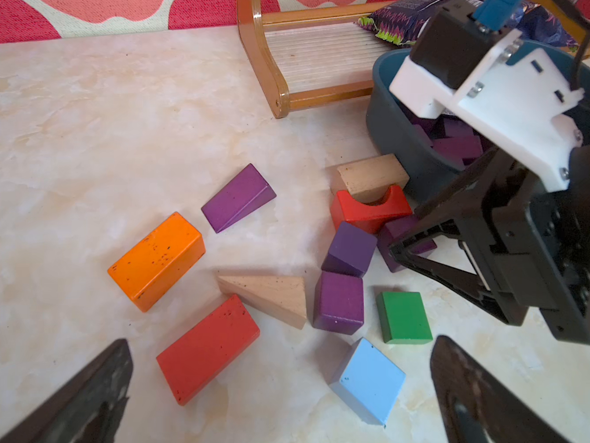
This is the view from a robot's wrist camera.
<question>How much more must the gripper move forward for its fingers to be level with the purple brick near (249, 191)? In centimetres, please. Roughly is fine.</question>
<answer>Close to 16 cm.</answer>
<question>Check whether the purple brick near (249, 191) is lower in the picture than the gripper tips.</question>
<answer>No.</answer>
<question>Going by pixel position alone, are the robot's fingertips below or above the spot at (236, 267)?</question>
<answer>In the frame, the robot's fingertips are below the spot at (236, 267).</answer>
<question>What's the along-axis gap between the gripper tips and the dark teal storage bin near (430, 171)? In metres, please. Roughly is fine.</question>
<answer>0.15 m.</answer>
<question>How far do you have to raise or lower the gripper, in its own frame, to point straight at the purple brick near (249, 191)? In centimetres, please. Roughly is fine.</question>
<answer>The gripper should go 3 cm down.</answer>
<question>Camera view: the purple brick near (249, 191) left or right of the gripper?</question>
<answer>Going by the photo, left.</answer>
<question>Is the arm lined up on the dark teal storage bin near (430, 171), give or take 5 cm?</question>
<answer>no</answer>
